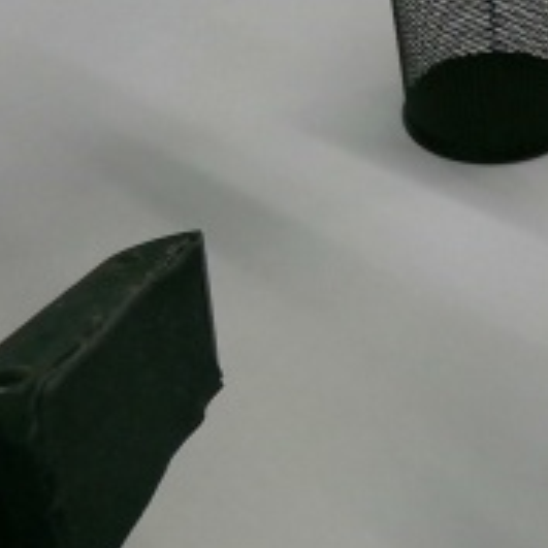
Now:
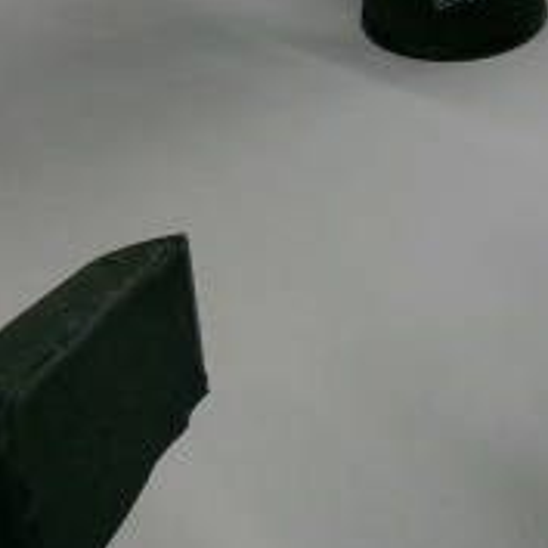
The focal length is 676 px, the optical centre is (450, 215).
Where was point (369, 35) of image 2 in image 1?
[412, 135]
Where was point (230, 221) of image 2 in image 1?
[288, 341]
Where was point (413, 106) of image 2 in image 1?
[459, 213]
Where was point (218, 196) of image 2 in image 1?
[274, 313]
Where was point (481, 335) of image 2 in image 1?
[542, 471]
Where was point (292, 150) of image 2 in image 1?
[344, 261]
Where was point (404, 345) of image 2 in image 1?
[466, 481]
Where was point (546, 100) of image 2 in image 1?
out of view
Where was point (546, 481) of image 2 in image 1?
out of view
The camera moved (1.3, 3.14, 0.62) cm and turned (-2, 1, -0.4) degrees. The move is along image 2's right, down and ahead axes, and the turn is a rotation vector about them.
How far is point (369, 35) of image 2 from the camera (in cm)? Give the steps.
In image 1: (412, 135)
Lens distortion: small
Corrected for the turn = (412, 135) rotated by (2, -1, 0.4) degrees = (401, 111)
Disparity in y = 111 - 35 = 76 px
Pixels from centre = 111 - 215 = -104 px
Depth = (focal length × move down - pixels from centre × move ahead) / disparity = (676 × 3.14 - (-104) × 0.62) / 76 = (2122.64 - (-64.48)) / 76 = 2187.12 / 76 = 28.8 cm
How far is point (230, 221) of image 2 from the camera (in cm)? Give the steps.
In image 1: (288, 341)
Lens distortion: small
Corrected for the turn = (288, 341) rotated by (2, -1, 0.4) degrees = (276, 316)
Disparity in y = 316 - 221 = 95 px
Pixels from centre = 316 - 215 = 101 px
Depth = (focal length × move down - pixels from centre × move ahead) / disparity = (676 × 3.14 - 101 × 0.62) / 95 = (2122.64 - 62.62) / 95 = 2060.02 / 95 = 21.7 cm
